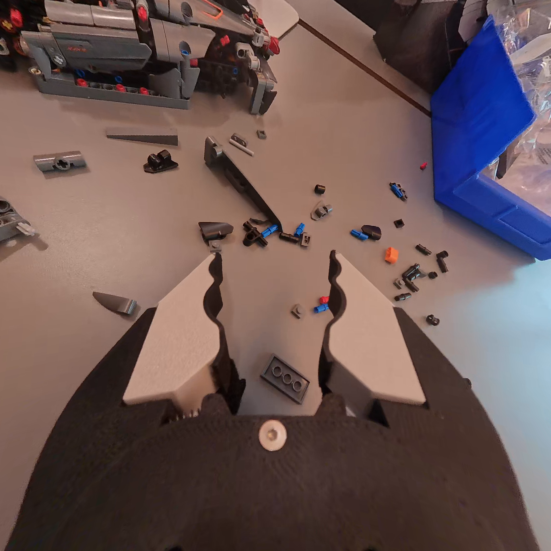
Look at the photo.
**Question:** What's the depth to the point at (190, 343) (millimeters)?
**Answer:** 74

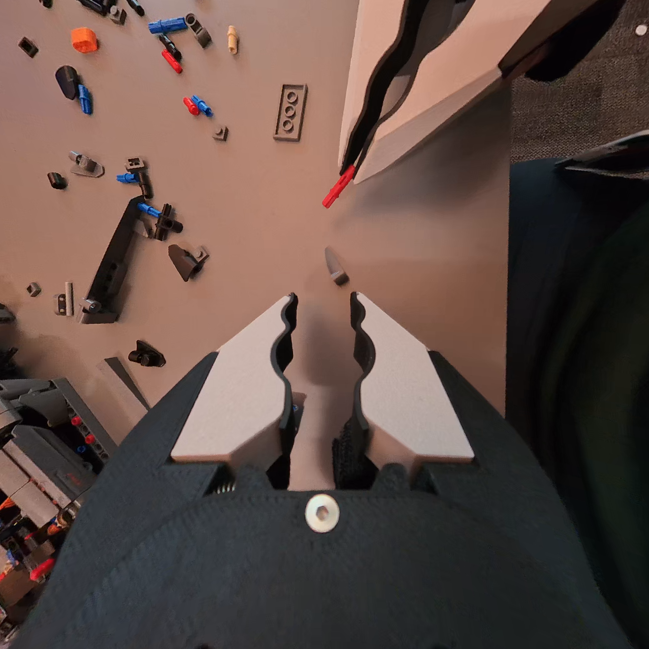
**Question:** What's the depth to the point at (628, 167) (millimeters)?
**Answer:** 203

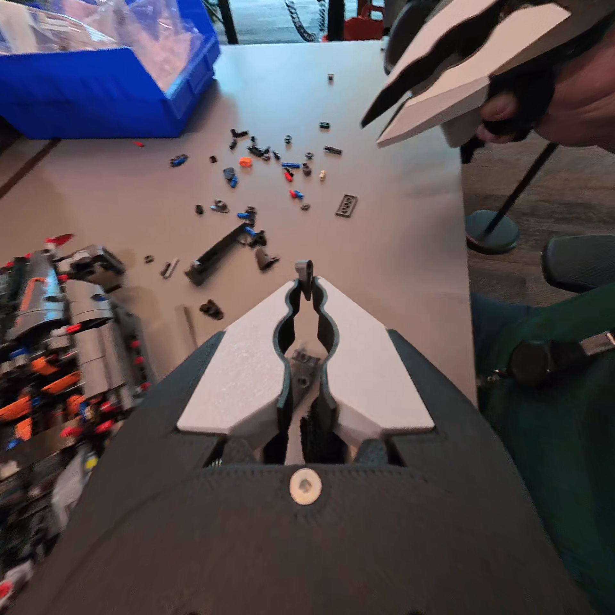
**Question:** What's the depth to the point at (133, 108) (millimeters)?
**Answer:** 344

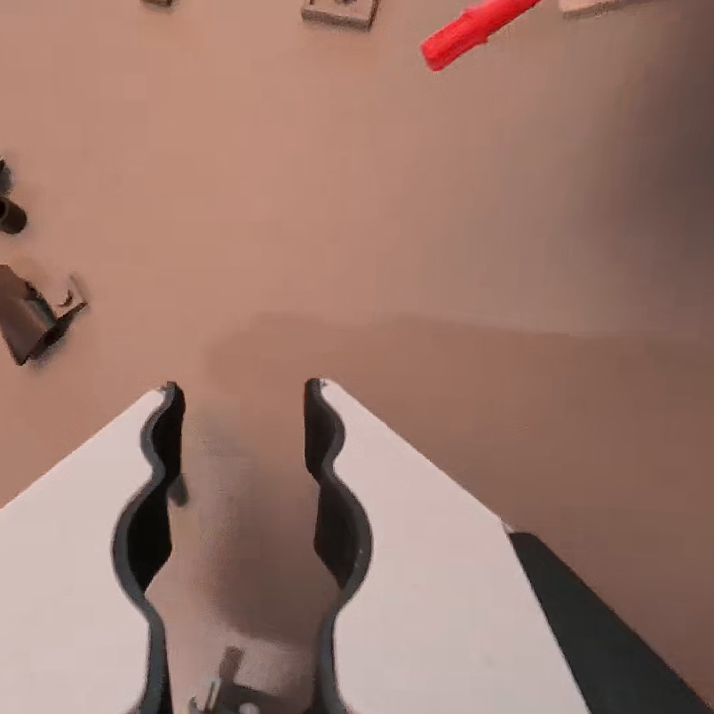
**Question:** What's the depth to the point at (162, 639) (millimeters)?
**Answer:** 72

